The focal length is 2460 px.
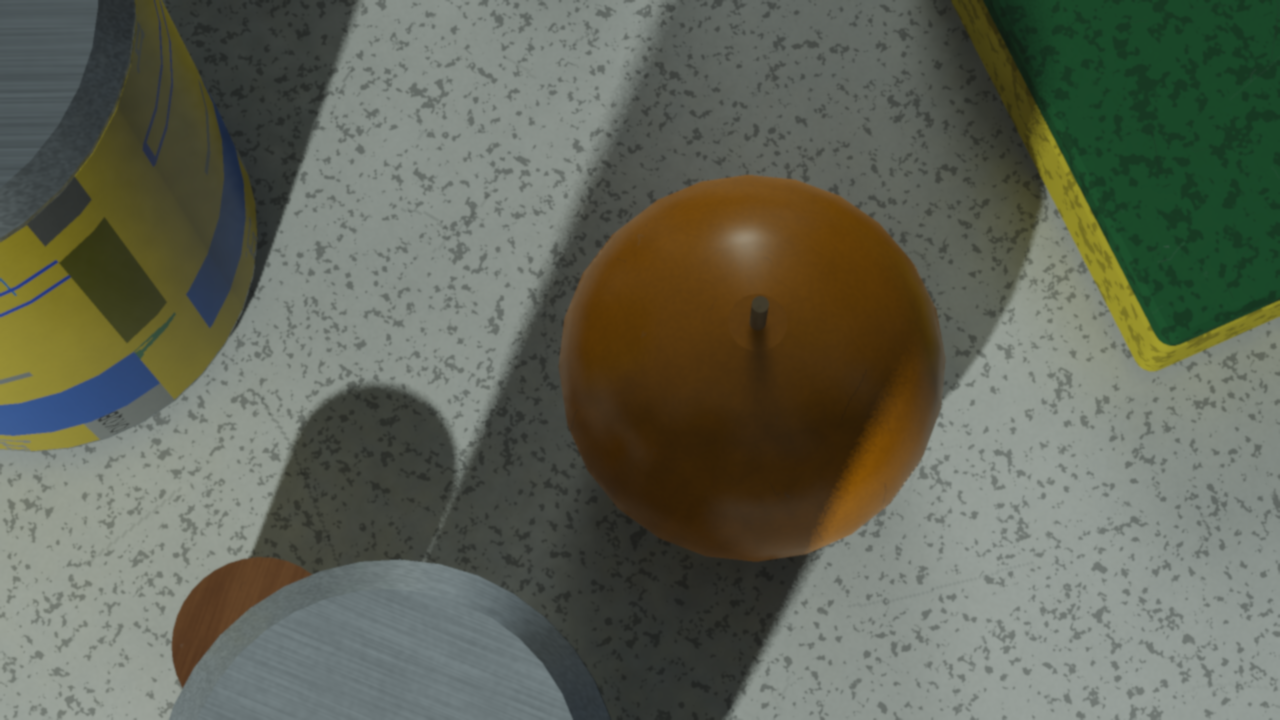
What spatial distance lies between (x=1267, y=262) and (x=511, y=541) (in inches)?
5.26

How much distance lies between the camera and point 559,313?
0.427 meters

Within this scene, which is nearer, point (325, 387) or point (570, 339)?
point (570, 339)

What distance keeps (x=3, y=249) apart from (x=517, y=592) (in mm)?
123

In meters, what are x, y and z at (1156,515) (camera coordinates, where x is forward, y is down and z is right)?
(0.417, 0.026, 0.087)

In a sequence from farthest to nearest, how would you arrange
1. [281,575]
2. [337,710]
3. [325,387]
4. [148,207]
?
1. [325,387]
2. [281,575]
3. [148,207]
4. [337,710]

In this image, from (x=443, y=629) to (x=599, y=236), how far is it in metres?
0.161

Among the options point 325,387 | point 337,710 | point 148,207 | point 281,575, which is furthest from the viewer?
point 325,387

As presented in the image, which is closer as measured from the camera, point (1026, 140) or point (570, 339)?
point (570, 339)

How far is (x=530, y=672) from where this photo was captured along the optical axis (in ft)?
0.910

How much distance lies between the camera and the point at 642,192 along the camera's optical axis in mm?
432

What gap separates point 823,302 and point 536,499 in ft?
0.244

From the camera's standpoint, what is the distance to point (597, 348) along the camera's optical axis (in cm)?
37.6

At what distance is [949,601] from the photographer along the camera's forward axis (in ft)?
1.357

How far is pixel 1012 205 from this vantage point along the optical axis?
16.95 inches

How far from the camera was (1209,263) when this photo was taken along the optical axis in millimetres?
402

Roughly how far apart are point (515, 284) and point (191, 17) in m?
0.077

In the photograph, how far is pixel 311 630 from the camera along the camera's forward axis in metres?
0.279

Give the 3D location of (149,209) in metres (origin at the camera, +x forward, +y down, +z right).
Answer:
(0.354, -0.022, -0.071)

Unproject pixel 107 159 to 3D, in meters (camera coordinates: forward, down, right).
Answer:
(0.330, -0.027, -0.071)

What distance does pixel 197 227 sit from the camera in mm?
380

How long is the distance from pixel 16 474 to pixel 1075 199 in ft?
0.610
